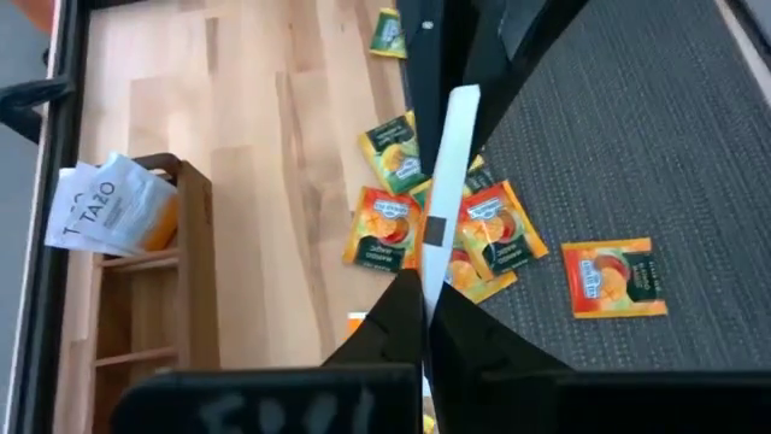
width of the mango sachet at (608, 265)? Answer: about 7.6 centimetres
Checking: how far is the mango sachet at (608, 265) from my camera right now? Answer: about 33.7 centimetres
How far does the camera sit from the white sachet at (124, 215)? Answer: about 31.7 centimetres
